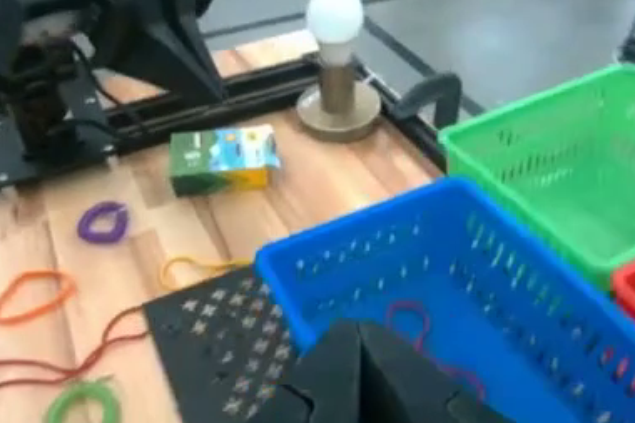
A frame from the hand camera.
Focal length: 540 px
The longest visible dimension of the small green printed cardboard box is 109 mm.
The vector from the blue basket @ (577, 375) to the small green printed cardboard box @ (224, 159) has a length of 405 mm.
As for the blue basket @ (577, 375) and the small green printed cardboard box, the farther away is the small green printed cardboard box.
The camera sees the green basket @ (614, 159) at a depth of 351 mm.
